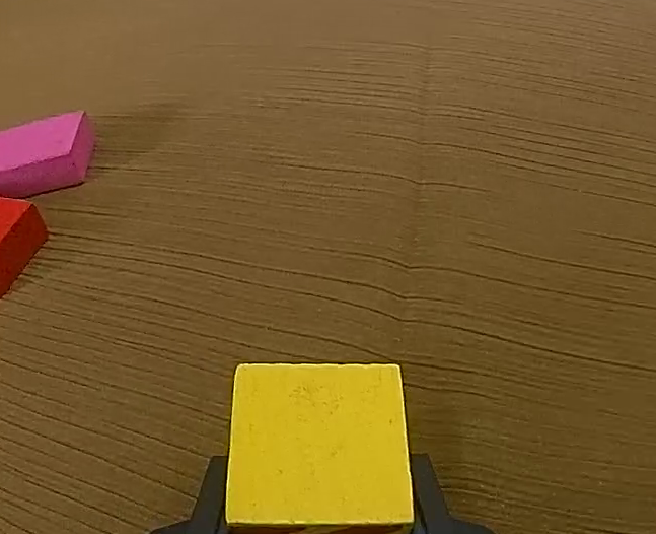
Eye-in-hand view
### Check whether the distance from the camera to the spot at <499, 10> is below 61 centimeters.
yep

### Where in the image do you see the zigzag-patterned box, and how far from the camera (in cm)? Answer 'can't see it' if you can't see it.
can't see it

### depth of the wooden table at <626, 236>
Answer in a sentence. Answer 'can't see it' if you can't see it.
In camera coordinates, the wooden table at <626, 236> has a depth of 20.2 centimeters.

### What depth would a depth sensor at the camera report for the spot at <550, 483>? Answer in a sentence.
The depth of the spot at <550, 483> is 14.3 centimeters.

